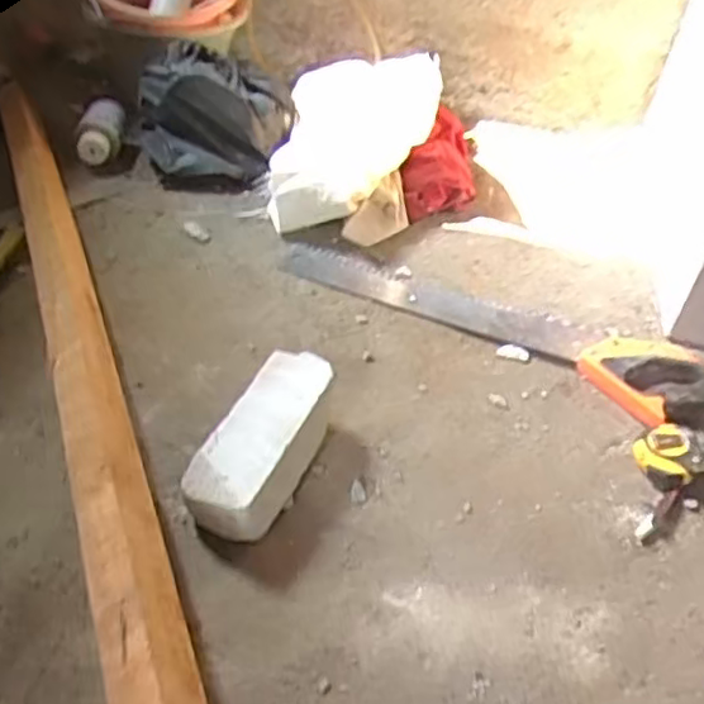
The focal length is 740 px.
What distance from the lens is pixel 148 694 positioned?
16.93 inches

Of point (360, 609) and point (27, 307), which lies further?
point (27, 307)

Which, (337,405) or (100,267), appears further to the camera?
(100,267)

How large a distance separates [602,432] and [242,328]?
42.1 cm

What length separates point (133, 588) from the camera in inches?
19.36

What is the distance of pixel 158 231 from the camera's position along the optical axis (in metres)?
1.01

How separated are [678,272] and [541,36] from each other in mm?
575

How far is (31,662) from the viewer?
0.54m

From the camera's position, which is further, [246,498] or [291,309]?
[291,309]

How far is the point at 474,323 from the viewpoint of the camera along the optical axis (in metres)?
0.91

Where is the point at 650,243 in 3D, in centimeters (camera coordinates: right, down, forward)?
(62.0, -22.5, 154.8)

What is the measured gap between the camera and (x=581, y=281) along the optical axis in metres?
1.03

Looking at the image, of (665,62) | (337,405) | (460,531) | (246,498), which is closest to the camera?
(246,498)

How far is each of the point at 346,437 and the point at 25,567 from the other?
0.31 meters

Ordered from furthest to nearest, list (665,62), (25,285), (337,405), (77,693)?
(665,62), (25,285), (337,405), (77,693)

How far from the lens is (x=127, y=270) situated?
947mm

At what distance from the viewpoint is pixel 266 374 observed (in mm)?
725

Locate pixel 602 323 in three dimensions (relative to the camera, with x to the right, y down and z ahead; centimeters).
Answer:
(32.1, -3.7, 95.5)

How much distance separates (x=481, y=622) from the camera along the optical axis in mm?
614

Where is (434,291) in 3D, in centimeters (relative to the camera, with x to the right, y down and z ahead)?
(10.9, -7.9, 97.7)

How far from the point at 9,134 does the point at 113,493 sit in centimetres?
74.0

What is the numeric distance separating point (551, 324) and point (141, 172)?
2.139 feet

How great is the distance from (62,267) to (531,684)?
59.6cm
